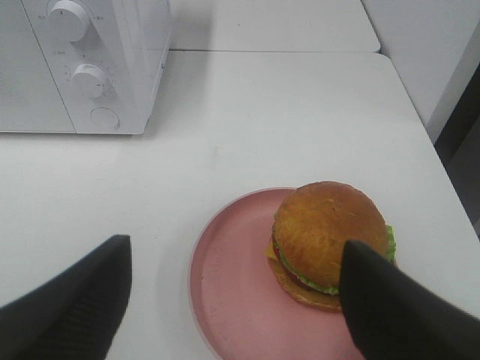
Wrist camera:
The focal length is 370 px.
Question: For the burger seen at (324,214) to end up at the pink plate seen at (249,319), does it shift right or left?
Answer: left

Question: Move the round button seen at (103,116), not the camera: which way, horizontally, gets it centred in the image?
Answer: right

Question: does moving the round button seen at (103,116) to the burger seen at (324,214) mean bringing it closer to the camera or farther from the camera?
Answer: closer

